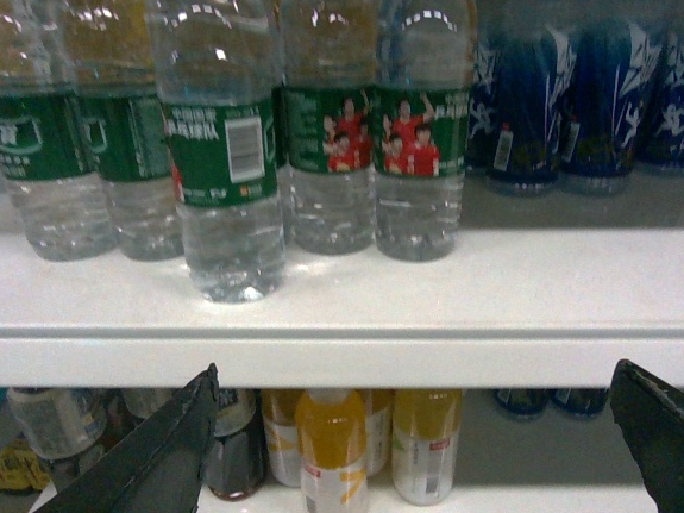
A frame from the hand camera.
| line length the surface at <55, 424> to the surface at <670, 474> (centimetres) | 46.5 |
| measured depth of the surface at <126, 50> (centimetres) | 28.9 |
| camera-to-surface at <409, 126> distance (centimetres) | 29.2 |
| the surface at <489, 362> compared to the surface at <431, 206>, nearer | surface at <489, 362> |
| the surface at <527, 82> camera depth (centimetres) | 41.1 |
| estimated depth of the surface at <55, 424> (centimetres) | 41.5 |
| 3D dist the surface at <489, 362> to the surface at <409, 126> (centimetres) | 14.9 |
